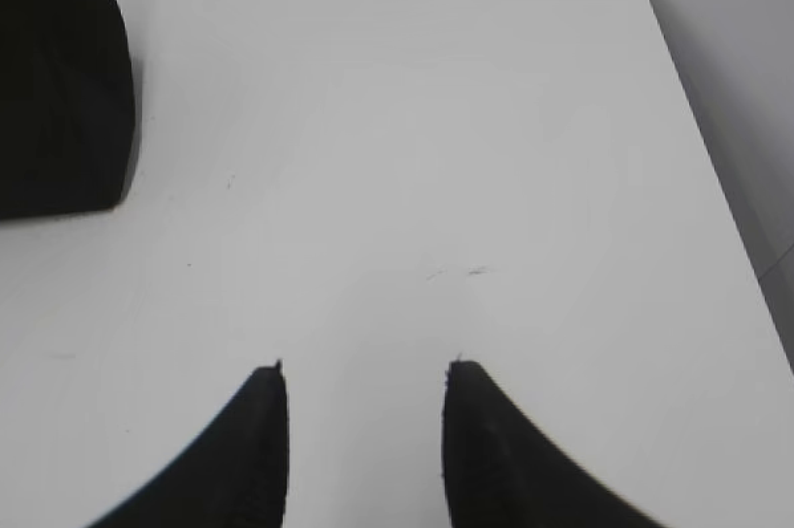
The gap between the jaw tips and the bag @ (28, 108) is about 12.0 inches.
